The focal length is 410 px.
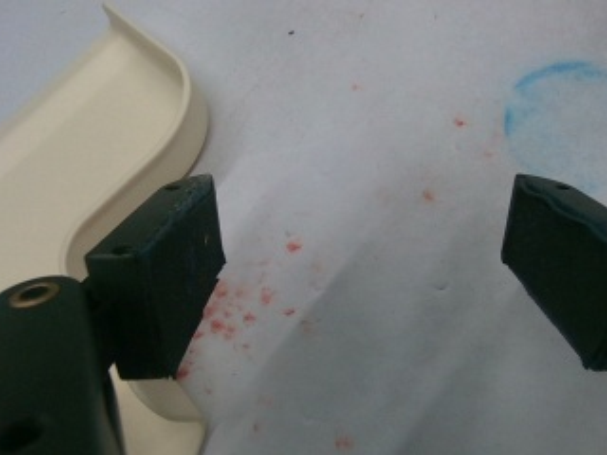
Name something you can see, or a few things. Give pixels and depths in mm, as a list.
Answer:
- cream dustpan (44, 190): 174 mm

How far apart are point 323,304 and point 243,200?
4.8cm

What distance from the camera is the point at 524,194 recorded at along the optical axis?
0.09 metres

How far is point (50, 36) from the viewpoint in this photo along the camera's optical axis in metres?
0.22

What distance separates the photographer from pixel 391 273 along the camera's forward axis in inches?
4.71

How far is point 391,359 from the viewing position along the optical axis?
0.11 meters

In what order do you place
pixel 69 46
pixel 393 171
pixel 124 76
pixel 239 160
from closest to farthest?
1. pixel 393 171
2. pixel 239 160
3. pixel 124 76
4. pixel 69 46

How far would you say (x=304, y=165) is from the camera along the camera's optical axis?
14.4 cm

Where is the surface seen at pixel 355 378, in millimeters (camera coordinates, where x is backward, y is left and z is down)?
(-111, -14, 41)

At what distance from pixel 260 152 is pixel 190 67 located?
6.1cm

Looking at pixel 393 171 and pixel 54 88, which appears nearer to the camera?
pixel 393 171

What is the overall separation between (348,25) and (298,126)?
0.166ft

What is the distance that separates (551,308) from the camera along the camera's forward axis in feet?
0.27

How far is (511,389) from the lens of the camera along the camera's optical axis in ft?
0.32

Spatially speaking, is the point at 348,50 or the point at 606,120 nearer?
the point at 606,120

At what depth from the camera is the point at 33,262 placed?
6.31 inches

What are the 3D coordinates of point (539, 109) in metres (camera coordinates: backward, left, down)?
(-0.126, -0.076, -0.038)
